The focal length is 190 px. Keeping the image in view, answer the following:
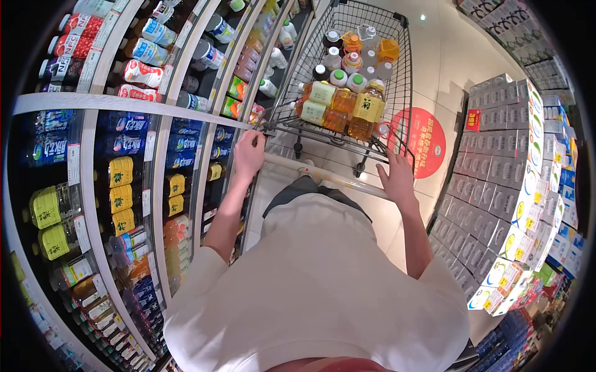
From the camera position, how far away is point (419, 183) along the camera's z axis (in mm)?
1289

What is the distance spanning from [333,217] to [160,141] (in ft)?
1.810

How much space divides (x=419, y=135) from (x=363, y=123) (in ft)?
3.146

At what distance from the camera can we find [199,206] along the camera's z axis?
0.795 metres

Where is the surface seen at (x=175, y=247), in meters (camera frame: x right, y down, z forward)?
(-0.547, 0.270, 0.703)

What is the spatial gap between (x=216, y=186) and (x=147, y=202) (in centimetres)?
57.8

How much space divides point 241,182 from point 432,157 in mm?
1435

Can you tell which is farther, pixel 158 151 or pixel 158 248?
pixel 158 248

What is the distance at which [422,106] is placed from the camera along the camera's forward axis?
3.823ft

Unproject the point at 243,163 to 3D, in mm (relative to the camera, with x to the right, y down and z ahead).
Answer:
(-144, -64, 501)

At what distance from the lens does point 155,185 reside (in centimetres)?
48.7

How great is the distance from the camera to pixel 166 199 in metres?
0.641

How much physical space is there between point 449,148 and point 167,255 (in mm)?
1991

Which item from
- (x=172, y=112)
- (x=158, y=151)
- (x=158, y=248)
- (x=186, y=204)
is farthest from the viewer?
(x=186, y=204)

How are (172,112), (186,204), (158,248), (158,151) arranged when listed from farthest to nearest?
1. (186,204)
2. (158,248)
3. (158,151)
4. (172,112)

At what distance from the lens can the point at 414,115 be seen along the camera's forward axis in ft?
3.957

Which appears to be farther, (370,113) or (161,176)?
(370,113)

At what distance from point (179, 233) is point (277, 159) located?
1.917 ft

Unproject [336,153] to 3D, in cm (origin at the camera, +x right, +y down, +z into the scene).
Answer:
(29.4, -25.8, 140.6)

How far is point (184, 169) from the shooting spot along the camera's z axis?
73.1 cm

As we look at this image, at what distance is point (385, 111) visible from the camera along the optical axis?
73.3 centimetres

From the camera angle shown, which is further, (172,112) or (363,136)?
(363,136)

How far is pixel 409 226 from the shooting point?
425 mm
